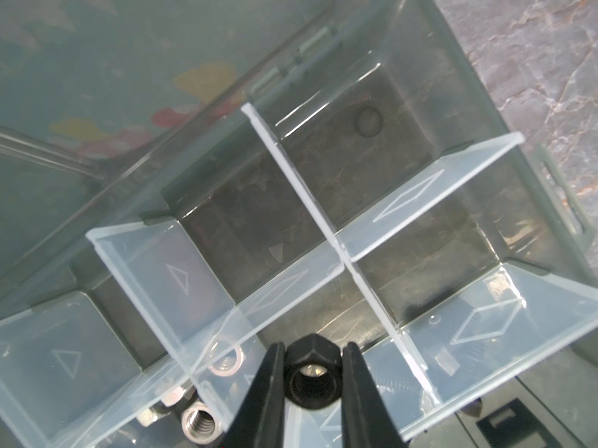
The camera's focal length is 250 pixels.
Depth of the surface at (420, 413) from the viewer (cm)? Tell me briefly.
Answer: From the lens, the surface at (420, 413) is about 9.5 cm away.
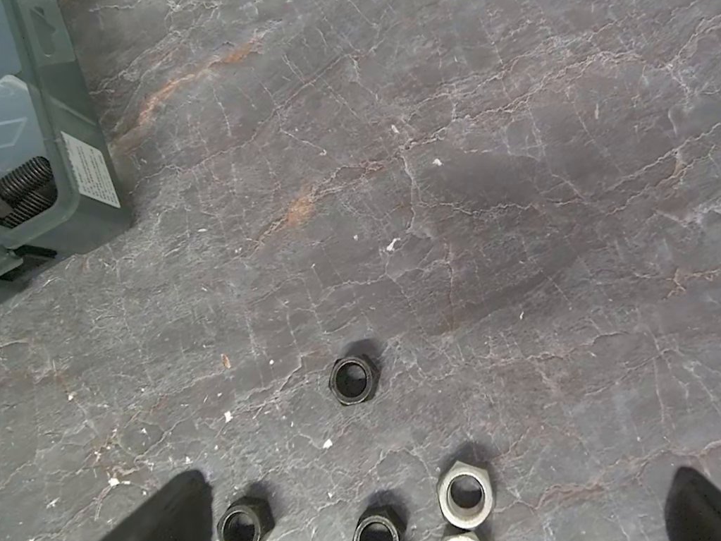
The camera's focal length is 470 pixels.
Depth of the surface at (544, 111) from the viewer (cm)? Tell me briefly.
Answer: From the lens, the surface at (544, 111) is about 23.1 cm away.
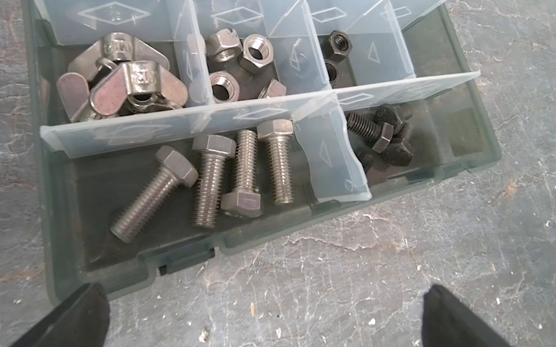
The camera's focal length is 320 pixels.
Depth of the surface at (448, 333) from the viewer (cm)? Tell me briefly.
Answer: From the lens, the surface at (448, 333) is about 8.7 cm away.
